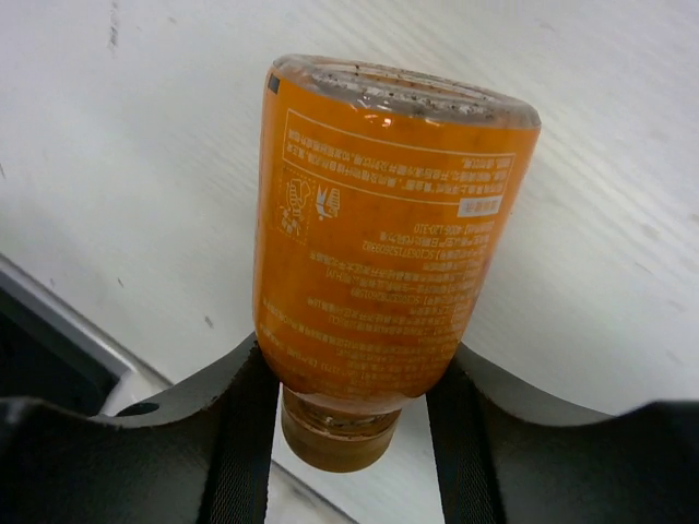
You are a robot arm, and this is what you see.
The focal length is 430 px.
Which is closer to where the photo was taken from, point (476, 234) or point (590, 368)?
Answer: point (476, 234)
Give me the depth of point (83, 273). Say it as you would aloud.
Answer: two hundred millimetres
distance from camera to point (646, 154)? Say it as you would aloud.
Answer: one hundred fifty-two millimetres
